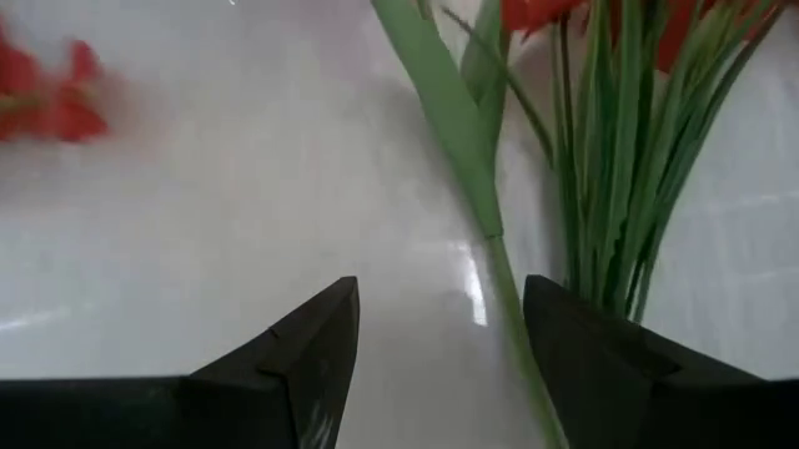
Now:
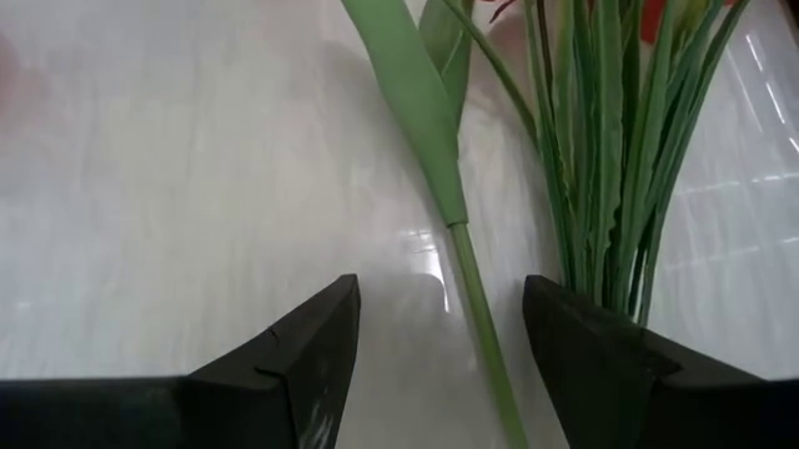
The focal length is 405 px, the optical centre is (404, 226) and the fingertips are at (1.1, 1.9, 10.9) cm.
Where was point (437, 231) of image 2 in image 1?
[477, 243]
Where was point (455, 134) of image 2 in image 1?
[492, 157]
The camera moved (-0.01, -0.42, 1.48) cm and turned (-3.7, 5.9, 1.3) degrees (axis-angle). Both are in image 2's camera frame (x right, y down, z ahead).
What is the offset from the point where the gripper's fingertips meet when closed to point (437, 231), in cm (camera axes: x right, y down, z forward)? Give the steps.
Same point in image 1: (477, 243)
Lens distortion: small
Corrected for the turn = (477, 243) rotated by (3.7, -5.9, -1.3) degrees = (435, 216)
Disparity in y = 216 - 231 = -15 px
Pixels from centre = 216 - 226 = -10 px
Depth = (focal length * move down - pixels from centre * move ahead) / disparity = (405 * (-0.42) - (-10) * 1.48) / (-15) = (-170.1 - (-14.8)) / (-15) = -155.3 / (-15) = 10.4 cm
Right of the camera = (x - centre x) * depth / focal length = (437 - 404) * 10.4 / 405 = 0.8 cm
Down from the camera = (y - centre y) * depth / focal length = (231 - 226) * 10.4 / 405 = 0.1 cm
Offset = (right, down, depth) - fingertips = (0.8, 0.1, 10.4) - (1.1, 1.9, 10.9) = (-0.3, -1.8, -0.5) cm
Is that point where the fingertips would close? no
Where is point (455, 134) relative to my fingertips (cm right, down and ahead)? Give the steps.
Same point in image 1: (492, 157)
Lens distortion: small
Corrected for the turn = (492, 157) rotated by (3.7, -5.9, -1.3) degrees = (448, 130)
Disparity in x = 448 - 455 = -7 px, too small to triangulate
Depth by eye ~ 11.3 cm
Right of the camera = (x - centre x) * depth / focal length = (455 - 404) * 11.3 / 405 = 1.4 cm
Down from the camera = (y - centre y) * depth / focal length = (134 - 226) * 11.3 / 405 = -2.6 cm
Offset = (right, down, depth) - fingertips = (1.4, -2.6, 11.3) - (1.1, 1.9, 10.9) = (0.3, -4.5, 0.4) cm
Is that point where the fingertips would close? no
